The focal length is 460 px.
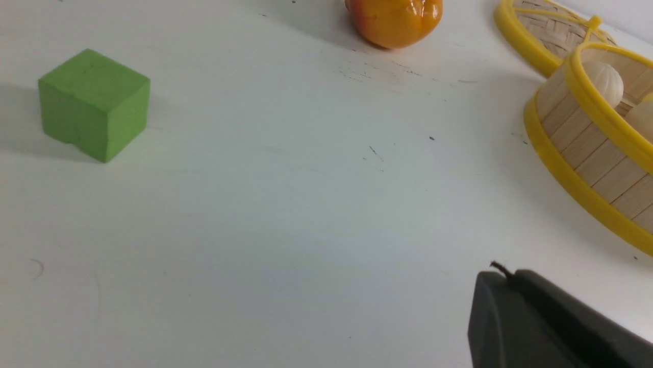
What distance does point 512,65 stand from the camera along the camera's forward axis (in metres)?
0.497

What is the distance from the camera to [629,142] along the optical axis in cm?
33.3

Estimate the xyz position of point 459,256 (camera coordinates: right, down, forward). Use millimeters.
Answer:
(79, 40, 278)

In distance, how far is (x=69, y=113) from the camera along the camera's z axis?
21.1cm

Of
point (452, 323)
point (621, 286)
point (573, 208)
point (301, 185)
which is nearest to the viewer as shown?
point (452, 323)

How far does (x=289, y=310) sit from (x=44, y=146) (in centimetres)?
14.2

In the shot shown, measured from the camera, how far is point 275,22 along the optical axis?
1.227 ft

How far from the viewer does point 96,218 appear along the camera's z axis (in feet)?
0.688

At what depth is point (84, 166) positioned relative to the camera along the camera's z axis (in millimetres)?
225

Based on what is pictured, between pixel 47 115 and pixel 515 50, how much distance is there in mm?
480

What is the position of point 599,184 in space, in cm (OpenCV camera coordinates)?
(20.8, -0.4, 35.6)

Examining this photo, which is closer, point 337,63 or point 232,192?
point 232,192

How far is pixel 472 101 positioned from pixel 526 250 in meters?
0.159

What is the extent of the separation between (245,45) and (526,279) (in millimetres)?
285

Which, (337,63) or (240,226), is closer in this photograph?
(240,226)

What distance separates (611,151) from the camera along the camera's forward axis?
343mm

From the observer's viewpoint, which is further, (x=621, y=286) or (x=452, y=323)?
(x=621, y=286)

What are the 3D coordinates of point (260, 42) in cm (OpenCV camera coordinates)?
(-5.2, -11.1, 34.8)

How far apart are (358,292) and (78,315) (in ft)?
0.411

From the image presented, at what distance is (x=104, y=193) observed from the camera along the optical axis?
0.219m

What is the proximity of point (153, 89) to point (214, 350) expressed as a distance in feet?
0.532

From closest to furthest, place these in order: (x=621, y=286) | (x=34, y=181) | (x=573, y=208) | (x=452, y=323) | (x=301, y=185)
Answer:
(x=34, y=181) < (x=452, y=323) < (x=301, y=185) < (x=621, y=286) < (x=573, y=208)

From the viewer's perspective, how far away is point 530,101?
17.04 inches
